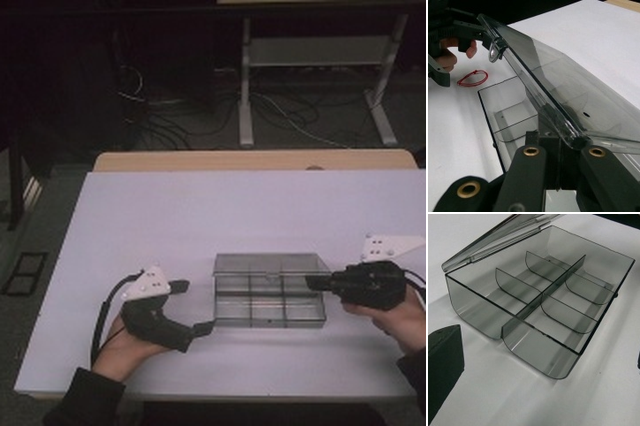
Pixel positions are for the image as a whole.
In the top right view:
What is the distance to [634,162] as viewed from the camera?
0.606 ft

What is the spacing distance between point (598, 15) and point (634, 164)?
388 mm

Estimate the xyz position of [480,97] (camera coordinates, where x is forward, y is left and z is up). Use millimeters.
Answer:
(230, 64, 10)

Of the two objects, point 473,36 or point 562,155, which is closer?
point 562,155

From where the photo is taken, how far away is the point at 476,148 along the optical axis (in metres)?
0.235

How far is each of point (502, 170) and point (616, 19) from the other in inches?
15.65

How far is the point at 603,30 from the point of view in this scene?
39.4cm

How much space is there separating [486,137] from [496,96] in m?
0.054

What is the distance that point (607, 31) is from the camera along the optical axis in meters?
0.388

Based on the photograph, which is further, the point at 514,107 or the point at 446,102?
the point at 446,102

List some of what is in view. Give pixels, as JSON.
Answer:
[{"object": "raised lid", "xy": [576, 100]}, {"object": "red rubber band", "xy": [472, 78]}]

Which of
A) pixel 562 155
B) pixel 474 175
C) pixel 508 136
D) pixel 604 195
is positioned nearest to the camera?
pixel 604 195

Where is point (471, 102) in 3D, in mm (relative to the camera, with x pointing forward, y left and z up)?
(301, 98, 5)

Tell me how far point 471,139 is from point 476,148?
17 millimetres

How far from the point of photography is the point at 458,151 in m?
0.236

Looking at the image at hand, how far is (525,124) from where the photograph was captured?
0.242m

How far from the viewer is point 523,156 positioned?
0.065 metres

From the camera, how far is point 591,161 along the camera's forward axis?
2.47 inches
